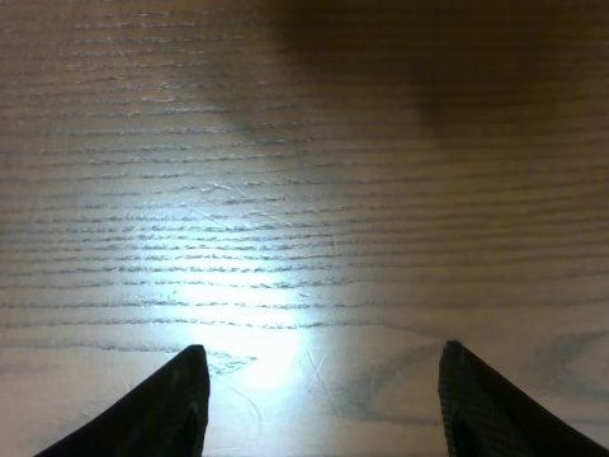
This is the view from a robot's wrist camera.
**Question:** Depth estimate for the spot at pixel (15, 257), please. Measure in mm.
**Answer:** 157 mm

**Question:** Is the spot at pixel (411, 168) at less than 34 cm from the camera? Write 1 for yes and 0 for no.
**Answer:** 1

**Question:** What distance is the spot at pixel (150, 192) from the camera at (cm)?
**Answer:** 15.0 cm

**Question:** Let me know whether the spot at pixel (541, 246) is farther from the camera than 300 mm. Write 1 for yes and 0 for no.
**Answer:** 0

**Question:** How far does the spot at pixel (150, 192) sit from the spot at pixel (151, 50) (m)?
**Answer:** 0.048 m

